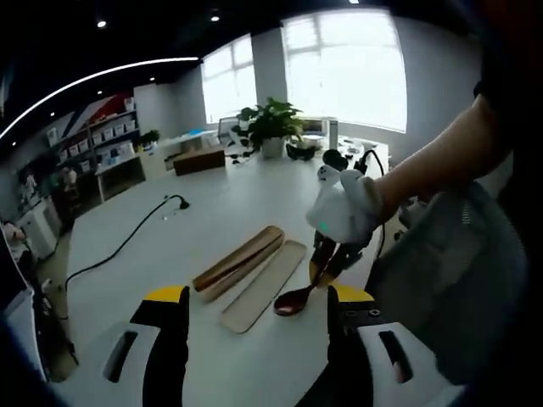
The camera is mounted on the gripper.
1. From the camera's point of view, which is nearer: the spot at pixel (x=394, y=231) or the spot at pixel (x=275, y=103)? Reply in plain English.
Pretty sure it's the spot at pixel (x=275, y=103).
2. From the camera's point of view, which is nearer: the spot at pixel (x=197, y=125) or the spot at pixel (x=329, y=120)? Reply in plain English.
Pretty sure it's the spot at pixel (x=329, y=120).
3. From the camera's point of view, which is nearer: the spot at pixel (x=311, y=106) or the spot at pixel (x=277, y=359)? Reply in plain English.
Pretty sure it's the spot at pixel (x=277, y=359).
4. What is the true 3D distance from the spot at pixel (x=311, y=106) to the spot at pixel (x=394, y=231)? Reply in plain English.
Looks like 207 cm.
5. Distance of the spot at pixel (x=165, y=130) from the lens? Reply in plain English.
I'd say 485 cm.
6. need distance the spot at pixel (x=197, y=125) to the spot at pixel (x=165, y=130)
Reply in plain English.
143 cm
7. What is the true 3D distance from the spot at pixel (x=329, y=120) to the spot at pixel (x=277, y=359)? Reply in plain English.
128 cm or so.
